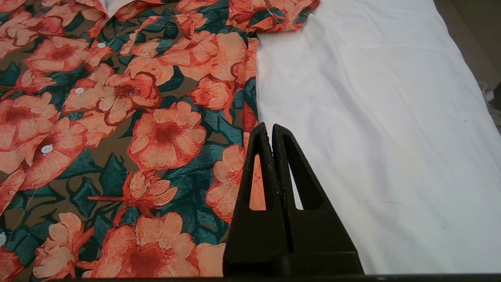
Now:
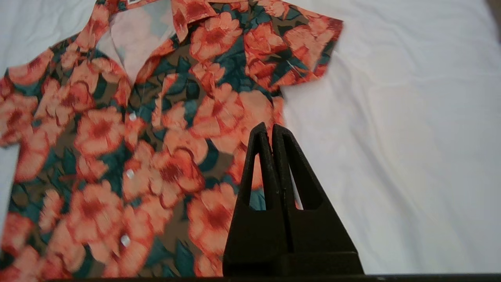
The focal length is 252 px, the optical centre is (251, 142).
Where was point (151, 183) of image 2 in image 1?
[100, 101]
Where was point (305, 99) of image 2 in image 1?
[280, 45]
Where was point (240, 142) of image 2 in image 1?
[208, 74]
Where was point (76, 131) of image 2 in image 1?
[32, 52]
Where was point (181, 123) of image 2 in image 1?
[151, 53]
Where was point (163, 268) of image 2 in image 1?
[84, 182]
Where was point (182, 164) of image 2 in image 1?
[141, 86]
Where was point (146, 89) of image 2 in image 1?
[123, 26]
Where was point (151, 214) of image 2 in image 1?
[89, 128]
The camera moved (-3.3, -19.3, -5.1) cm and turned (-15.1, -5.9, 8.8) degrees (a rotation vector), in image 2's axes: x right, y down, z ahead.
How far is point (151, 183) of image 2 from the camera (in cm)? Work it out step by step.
In image 1: (100, 101)
Lens distortion: small
With the camera's turn undone = (100, 101) rotated by (15.1, 5.9, -8.8) degrees = (115, 56)
Disparity in y = 56 - 183 = -127 px
Pixels from centre = 56 - 142 = -86 px
Depth = (focal length * move down - pixels from centre * move ahead) / disparity = (252 * (-19.3) - (-86) * (-5.1)) / (-127) = (-4863.6 - 438.6) / (-127) = -5302.2 / (-127) = 41.7 cm
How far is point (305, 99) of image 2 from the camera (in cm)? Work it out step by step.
In image 1: (280, 45)
Lens distortion: small
With the camera's turn undone = (280, 45) rotated by (15.1, 5.9, -8.8) degrees = (290, -51)
Disparity in y = -51 - 99 = -150 px
Pixels from centre = -51 - 142 = -193 px
Depth = (focal length * move down - pixels from centre * move ahead) / disparity = (252 * (-19.3) - (-193) * (-5.1)) / (-150) = (-4863.6 - 984.3) / (-150) = -5847.9 / (-150) = 39.0 cm
